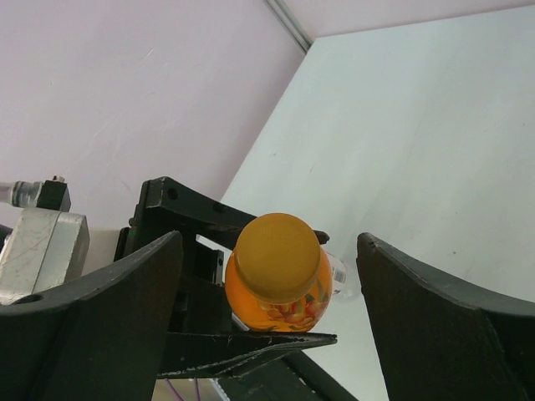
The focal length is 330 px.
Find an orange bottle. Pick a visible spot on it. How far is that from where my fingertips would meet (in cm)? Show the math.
Where the fingertips would meet: pixel (268, 239), depth: about 14.9 cm
Orange bottle: pixel (277, 275), depth: about 14.7 cm
Forward = object depth - fingertip depth = 14.7 - 14.9 = -0.2 cm
Right of the fingertips: about 0.4 cm
Down from the fingertips: about 1.6 cm
Total distance = sqrt(forward^2 + right^2 + down^2) = sqrt((-0.2)^2 + 0.4^2 + 1.6^2) = 1.7 cm
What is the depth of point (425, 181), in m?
0.536
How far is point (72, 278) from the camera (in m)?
0.142
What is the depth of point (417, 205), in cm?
52.6
